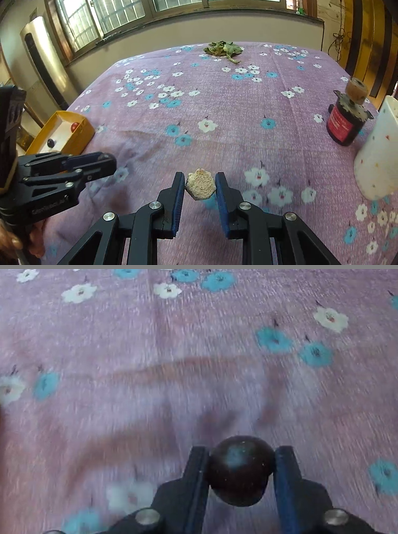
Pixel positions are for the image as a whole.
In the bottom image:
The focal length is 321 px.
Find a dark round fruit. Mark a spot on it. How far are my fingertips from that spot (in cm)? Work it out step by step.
Where the fingertips would meet: at (238, 456), depth: about 13.1 cm
Dark round fruit: at (241, 476), depth: about 10.9 cm
Forward = object depth - fingertip depth = 10.9 - 13.1 = -2.2 cm
Right of the fingertips: about 0.1 cm
Down from the fingertips: about 0.2 cm
Straight-line distance = sqrt(forward^2 + right^2 + down^2) = sqrt((-2.2)^2 + 0.1^2 + 0.2^2) = 2.2 cm
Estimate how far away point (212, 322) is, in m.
0.21
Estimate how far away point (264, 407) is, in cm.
17.6
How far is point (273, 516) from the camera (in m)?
0.14
